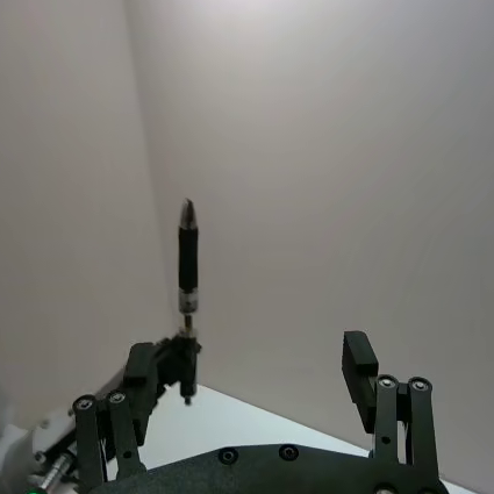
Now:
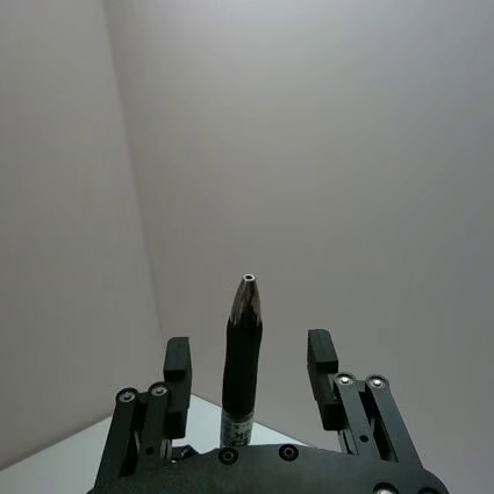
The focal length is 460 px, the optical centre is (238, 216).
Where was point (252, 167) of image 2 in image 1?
[247, 174]
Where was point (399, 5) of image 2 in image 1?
[359, 38]
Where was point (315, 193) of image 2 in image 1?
[298, 194]
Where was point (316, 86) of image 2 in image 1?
[297, 104]
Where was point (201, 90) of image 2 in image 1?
[206, 108]
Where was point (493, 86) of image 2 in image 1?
[430, 103]
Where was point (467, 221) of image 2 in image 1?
[415, 213]
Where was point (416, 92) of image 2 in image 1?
[374, 108]
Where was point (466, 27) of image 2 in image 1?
[409, 56]
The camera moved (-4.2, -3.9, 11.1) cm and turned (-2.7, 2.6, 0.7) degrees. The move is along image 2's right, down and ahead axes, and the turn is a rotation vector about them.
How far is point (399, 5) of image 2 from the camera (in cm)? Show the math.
Same point in image 1: (359, 38)
Lens distortion: small
Without the rotation = (359, 38) rotated by (2.7, -2.6, -0.7) degrees = (337, 13)
Disparity in x = 337 − 399 = -62 px
Pixels from centre = 337 − 238 = 99 px
Depth = (focal length × move right − pixels from centre × move ahead) / disparity = (460 × (-4.2) − 99 × 11.1) / (-62) = (-1932 − 1098.9) / (-62) = -3030.9 / (-62) = 48.9 cm
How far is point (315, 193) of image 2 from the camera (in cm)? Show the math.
Same point in image 1: (298, 194)
Lens distortion: small
Without the rotation = (298, 194) rotated by (2.7, -2.6, -0.7) degrees = (277, 172)
Disparity in x = 277 − 315 = -38 px
Pixels from centre = 277 − 238 = 39 px
Depth = (focal length × move right − pixels from centre × move ahead) / disparity = (460 × (-4.2) − 39 × 11.1) / (-38) = (-1932 − 432.9) / (-38) = -2364.9 / (-38) = 62.2 cm
